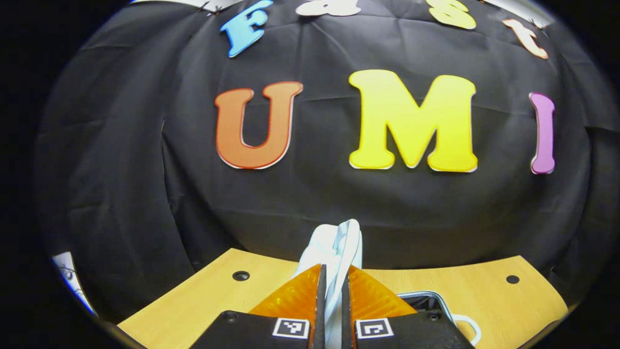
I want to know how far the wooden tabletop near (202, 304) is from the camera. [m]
Looks like 0.319 meters.
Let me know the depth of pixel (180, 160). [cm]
58.5 centimeters.
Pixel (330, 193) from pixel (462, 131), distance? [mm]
About 380 millimeters apart.
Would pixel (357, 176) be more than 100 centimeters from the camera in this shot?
no
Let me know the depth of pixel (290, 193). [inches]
Roughly 20.7 inches.
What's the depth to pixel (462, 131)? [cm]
Looks like 36.3 centimeters.
